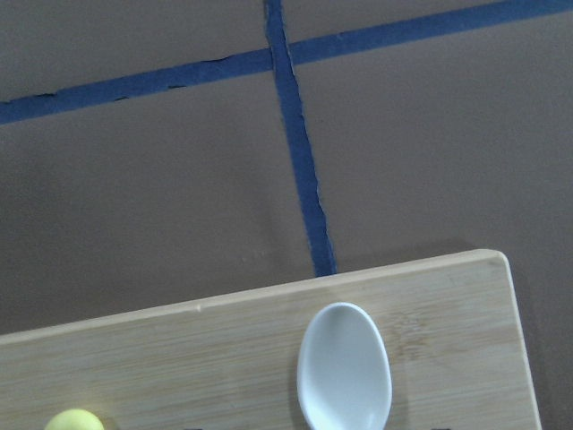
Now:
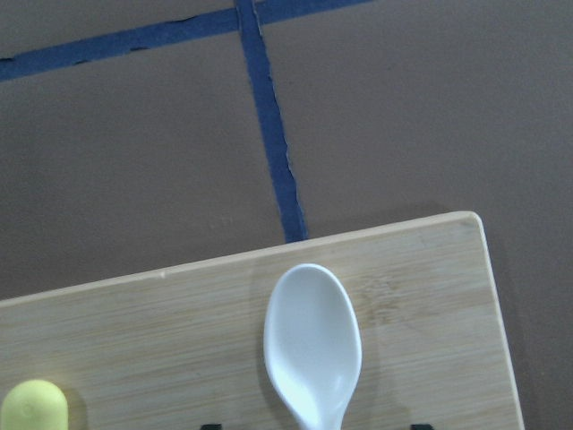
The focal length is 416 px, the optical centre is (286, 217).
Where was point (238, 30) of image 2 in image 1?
[272, 70]
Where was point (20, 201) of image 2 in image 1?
[59, 231]
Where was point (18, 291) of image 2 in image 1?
[56, 319]
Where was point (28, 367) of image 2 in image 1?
[67, 396]
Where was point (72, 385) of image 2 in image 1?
[109, 414]
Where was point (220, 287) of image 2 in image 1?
[254, 321]
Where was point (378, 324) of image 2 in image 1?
[407, 360]
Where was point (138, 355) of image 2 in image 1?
[174, 386]
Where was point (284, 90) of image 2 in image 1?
[315, 128]
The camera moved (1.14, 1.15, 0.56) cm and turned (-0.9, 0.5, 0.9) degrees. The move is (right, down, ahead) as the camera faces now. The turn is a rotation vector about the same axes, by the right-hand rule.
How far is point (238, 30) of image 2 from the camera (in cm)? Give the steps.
Match in image 1: (272, 70)
Lens distortion: small
Without the rotation = (272, 70) rotated by (0.9, -0.5, -0.9) degrees = (266, 63)
Disparity in y = 63 − 30 = 33 px
Pixels from centre = 63 − 217 = -154 px
Depth = (focal length × move down − pixels from centre × move ahead) / disparity = (416 × 1.15 − (-154) × 0.56) / 33 = (478.4 − (-86.24)) / 33 = 564.64 / 33 = 17.1 cm
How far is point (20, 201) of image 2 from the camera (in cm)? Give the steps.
Match in image 1: (59, 231)
Lens distortion: small
Without the rotation = (59, 231) rotated by (0.9, -0.5, -0.9) degrees = (55, 228)
Disparity in x = 55 − 20 = 35 px
Pixels from centre = 55 − 286 = -231 px
Depth = (focal length × move right − pixels from centre × move ahead) / disparity = (416 × 1.14 − (-231) × 0.56) / 35 = (474.24 − (-129.36)) / 35 = 603.6 / 35 = 17.2 cm
